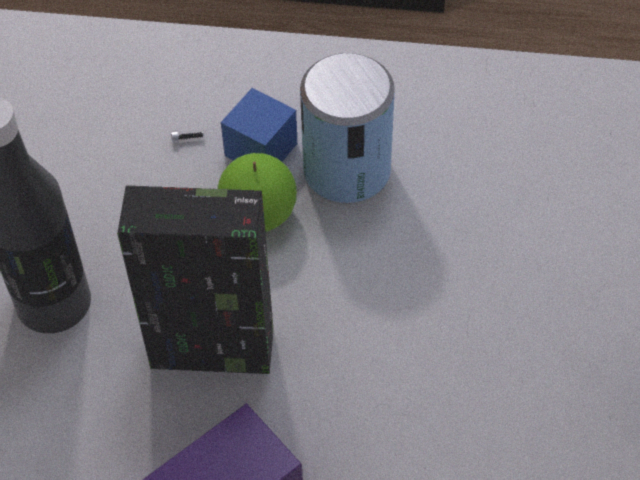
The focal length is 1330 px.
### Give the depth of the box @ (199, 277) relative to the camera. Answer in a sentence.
From the lens, the box @ (199, 277) is about 91.1 cm away.

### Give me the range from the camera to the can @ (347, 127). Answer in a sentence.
The estimated depth of the can @ (347, 127) from the camera is 102.3 cm.

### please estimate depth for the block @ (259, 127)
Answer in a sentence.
The depth of the block @ (259, 127) is 109.9 cm.

